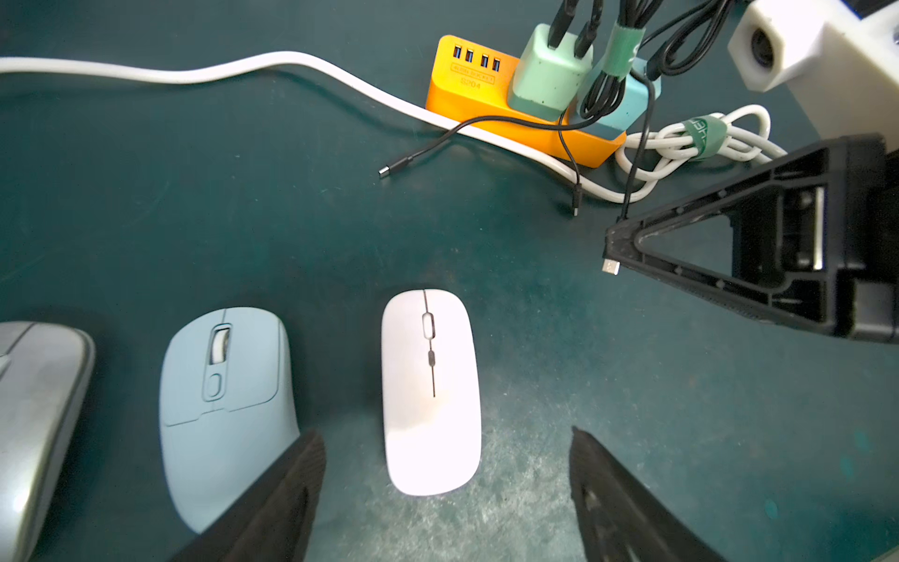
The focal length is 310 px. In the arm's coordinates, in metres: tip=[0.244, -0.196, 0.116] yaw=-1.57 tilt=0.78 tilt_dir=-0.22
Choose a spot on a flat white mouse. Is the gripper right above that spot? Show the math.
Flat white mouse: pixel (431, 389)
Spot straight below the gripper: (413, 416)
Gap right in the image ≈ 0.009 m
Gap up in the image ≈ 0.013 m
Image right, in the arm's axes = (cos(yaw), sin(yaw)) = (cos(-1.57), sin(-1.57)) = (0.001, -1.000)
Image up, in the arm's axes = (-sin(yaw), cos(yaw)) = (1.000, 0.001)
Move = gap right × image right + gap up × image up = 0.009 × (0.001, -1.000) + 0.013 × (1.000, 0.001) = (0.013, -0.009) m
Goal = tip + move = (0.244, -0.196) + (0.013, -0.009) = (0.257, -0.205) m
Distance to move = √(0.013² + (-0.009)²) = 0.016 m
Lined up (within 0.02 m)? 0.016 < 0.02, so yes
